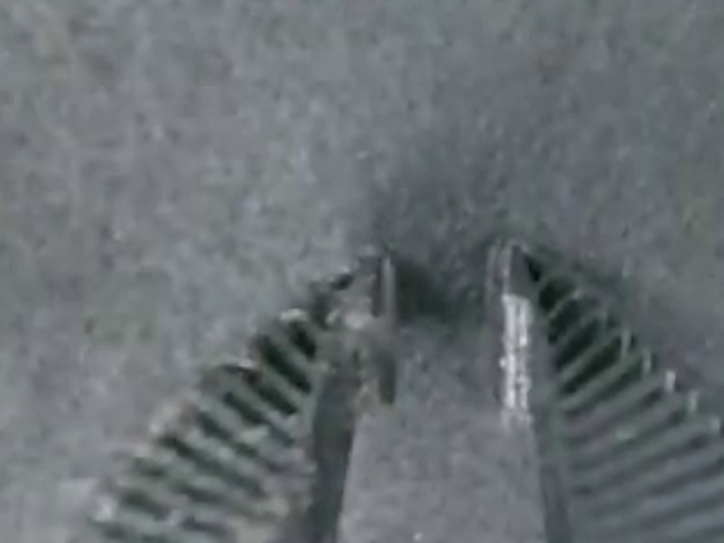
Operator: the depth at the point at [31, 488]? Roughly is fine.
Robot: 14 cm
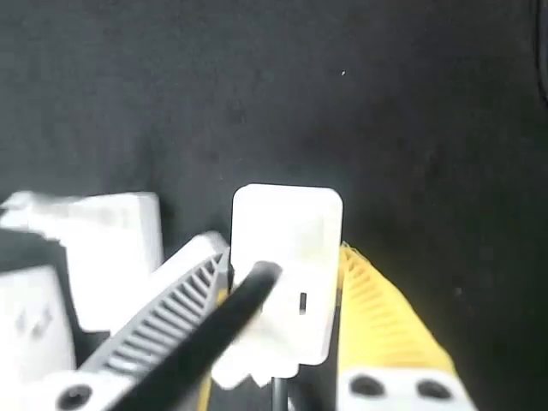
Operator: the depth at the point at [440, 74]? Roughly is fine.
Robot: 13 cm
